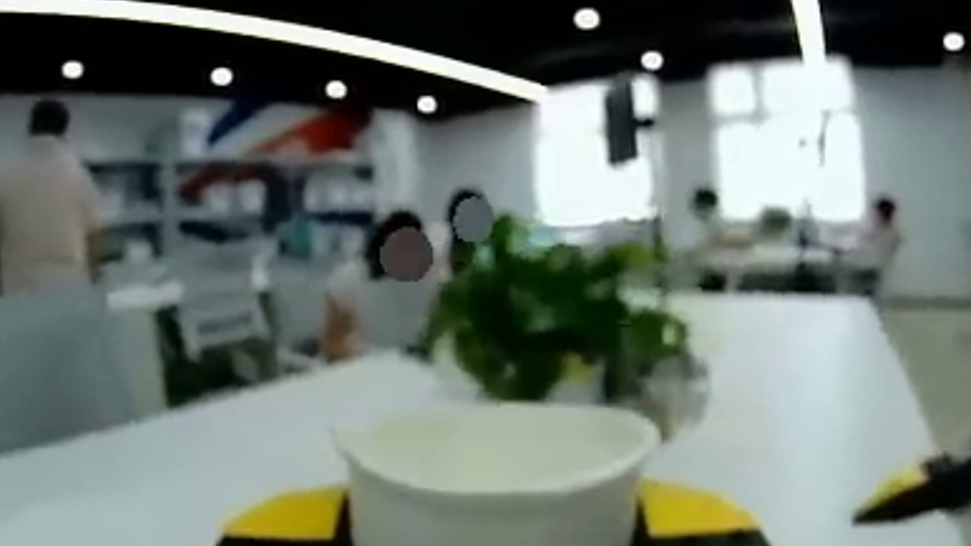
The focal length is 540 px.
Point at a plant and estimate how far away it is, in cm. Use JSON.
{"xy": [534, 310], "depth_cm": 66.3}
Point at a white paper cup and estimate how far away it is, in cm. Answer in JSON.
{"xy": [496, 512], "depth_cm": 7.6}
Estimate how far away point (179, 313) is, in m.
2.446
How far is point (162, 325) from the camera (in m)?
2.436
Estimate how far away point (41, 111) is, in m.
1.628
